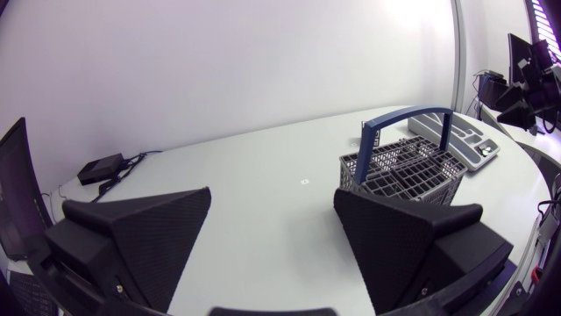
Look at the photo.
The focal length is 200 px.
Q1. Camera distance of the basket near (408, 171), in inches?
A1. 10.5 in

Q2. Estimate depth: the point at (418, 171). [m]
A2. 0.260 m

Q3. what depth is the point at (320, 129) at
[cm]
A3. 72.8 cm

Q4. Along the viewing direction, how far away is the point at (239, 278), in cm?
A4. 26.6 cm

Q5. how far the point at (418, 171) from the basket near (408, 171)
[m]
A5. 0.020 m

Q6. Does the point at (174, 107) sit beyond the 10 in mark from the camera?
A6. yes

